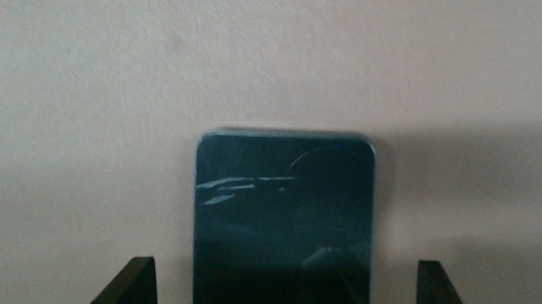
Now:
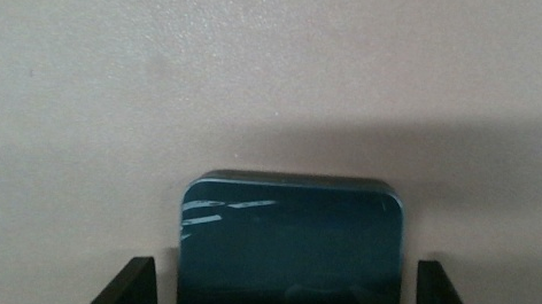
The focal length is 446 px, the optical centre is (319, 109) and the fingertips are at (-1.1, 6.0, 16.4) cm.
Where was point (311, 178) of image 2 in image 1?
[302, 132]
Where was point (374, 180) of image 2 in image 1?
[355, 133]
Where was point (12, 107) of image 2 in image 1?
[54, 79]
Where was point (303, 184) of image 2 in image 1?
[295, 135]
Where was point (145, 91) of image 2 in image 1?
[163, 63]
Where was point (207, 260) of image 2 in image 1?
[218, 216]
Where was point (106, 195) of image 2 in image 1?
[132, 152]
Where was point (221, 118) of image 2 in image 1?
[226, 85]
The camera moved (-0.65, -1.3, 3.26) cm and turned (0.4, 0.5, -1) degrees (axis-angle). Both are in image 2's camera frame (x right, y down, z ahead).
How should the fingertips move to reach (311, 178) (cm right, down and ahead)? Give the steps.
Same point in image 1: (302, 132)
Lens distortion: small
Corrected for the turn = (302, 132) rotated by (-0.4, -0.5, 1) degrees = (298, 135)
Parallax in y = 135 − 178 = -43 px
Pixels from centre = 135 − 109 = 26 px
Depth = (focal length × move down − pixels from centre × move ahead) / parallax = (446 × (-1.3) − 26 × 3.26) / (-43) = (-579.8 − 84.76) / (-43) = -664.56 / (-43) = 15.5 cm
Right of the camera = (x − centre x) × depth / focal length = (311 − 319) × 15.5 / 446 = -0.3 cm
Down from the camera = (y − centre y) × depth / focal length = (178 − 109) × 15.5 / 446 = 2.4 cm
From the fingertips = (right, down, depth) − fingertips = (-0.3, 2.4, 15.5) − (-1.1, 6.0, 16.4) = (0.8, -3.6, -0.9) cm
Between the fingers? no
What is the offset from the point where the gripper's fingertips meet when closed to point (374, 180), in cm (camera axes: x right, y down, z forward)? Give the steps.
Same point in image 1: (355, 133)
Lens distortion: small
Corrected for the turn = (355, 133) rotated by (-0.4, -0.5, 1) degrees = (351, 137)
Parallax in y = 137 − 180 = -43 px
Pixels from centre = 137 − 109 = 28 px
Depth = (focal length × move down − pixels from centre × move ahead) / parallax = (446 × (-1.3) − 28 × 3.26) / (-43) = (-579.8 − 91.28) / (-43) = -671.08 / (-43) = 15.6 cm
Right of the camera = (x − centre x) × depth / focal length = (374 − 319) × 15.6 / 446 = 1.9 cm
Down from the camera = (y − centre y) × depth / focal length = (180 − 109) × 15.6 / 446 = 2.5 cm
From the fingertips = (right, down, depth) − fingertips = (1.9, 2.5, 15.6) − (-1.1, 6.0, 16.4) = (3.0, -3.5, -0.8) cm
Between the fingers? no
